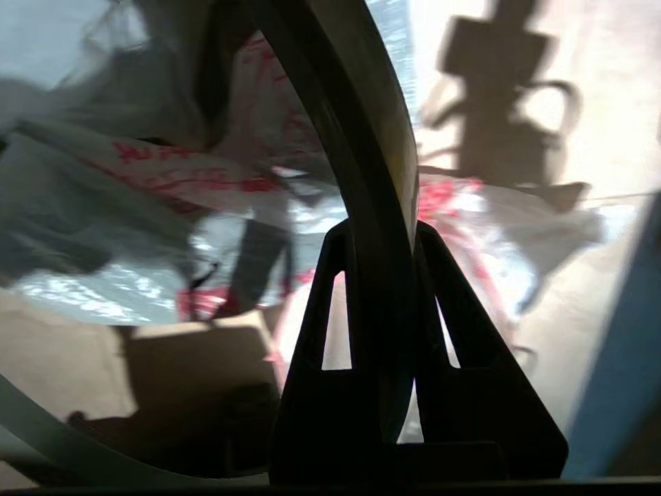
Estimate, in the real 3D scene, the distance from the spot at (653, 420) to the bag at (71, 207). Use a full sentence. The direct distance between the spot at (653, 420) and the bag at (71, 207) works out to 44.7 in.
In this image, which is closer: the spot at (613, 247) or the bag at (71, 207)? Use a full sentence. Looking at the spot at (613, 247) and the bag at (71, 207), the camera sits closer to the bag at (71, 207).
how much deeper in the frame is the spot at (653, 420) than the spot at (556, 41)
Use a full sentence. The offset in depth of the spot at (653, 420) relative to the spot at (556, 41) is 15.9 in.
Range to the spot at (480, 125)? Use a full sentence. Measured from the camera, the spot at (480, 125) is 21.3 in away.
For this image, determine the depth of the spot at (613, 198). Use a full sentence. The distance from the camera to the spot at (613, 198) comes out to 24.9 in.
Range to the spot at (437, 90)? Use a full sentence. Measured from the camera, the spot at (437, 90) is 20.1 in away.
